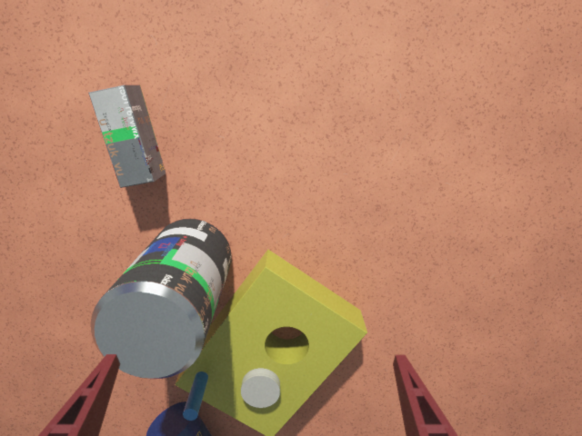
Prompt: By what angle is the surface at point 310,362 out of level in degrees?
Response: 0

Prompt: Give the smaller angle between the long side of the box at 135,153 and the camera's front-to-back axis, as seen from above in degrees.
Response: 11

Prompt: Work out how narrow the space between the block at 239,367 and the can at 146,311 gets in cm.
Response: 1.7

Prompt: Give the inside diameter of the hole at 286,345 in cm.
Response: 3.7

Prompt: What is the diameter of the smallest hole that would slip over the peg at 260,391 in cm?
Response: 3.3

